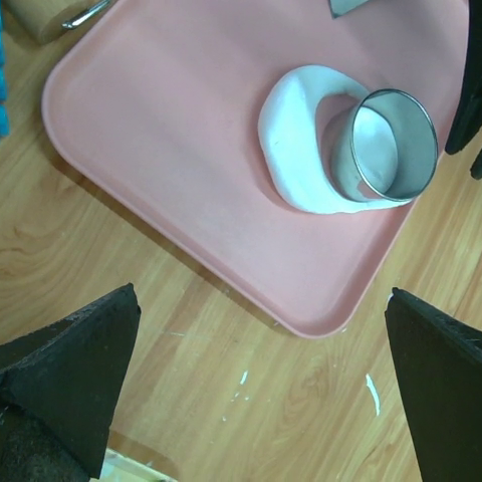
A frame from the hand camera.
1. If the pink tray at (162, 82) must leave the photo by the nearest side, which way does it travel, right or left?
left
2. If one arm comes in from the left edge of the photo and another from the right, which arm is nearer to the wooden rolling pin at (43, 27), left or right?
left
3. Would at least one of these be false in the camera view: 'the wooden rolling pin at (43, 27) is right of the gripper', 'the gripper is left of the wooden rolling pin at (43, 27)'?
yes
